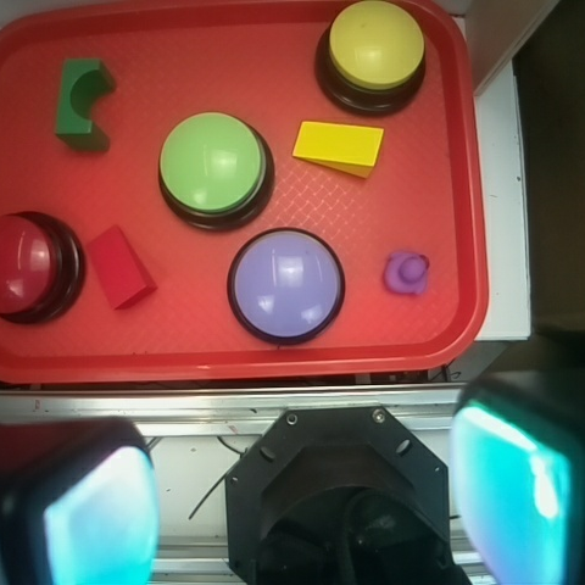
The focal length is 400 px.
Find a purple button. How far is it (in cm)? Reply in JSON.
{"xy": [285, 279], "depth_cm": 26.4}
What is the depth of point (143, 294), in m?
0.286
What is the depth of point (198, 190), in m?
0.266
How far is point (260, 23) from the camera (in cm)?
30.7
